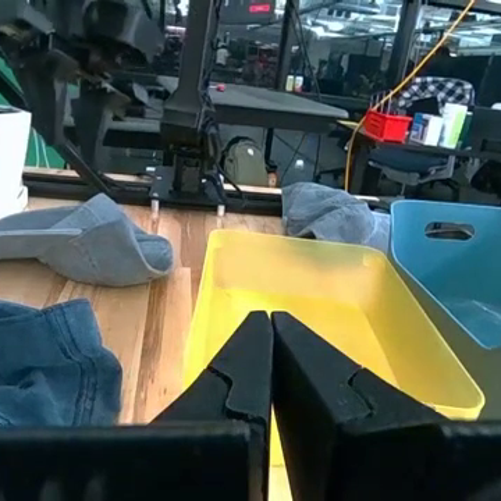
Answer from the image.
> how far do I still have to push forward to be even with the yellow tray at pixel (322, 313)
13.0 inches.
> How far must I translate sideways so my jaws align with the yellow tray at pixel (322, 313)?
Right: 3.4 inches.
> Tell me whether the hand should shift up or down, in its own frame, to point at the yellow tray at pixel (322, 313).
Down.
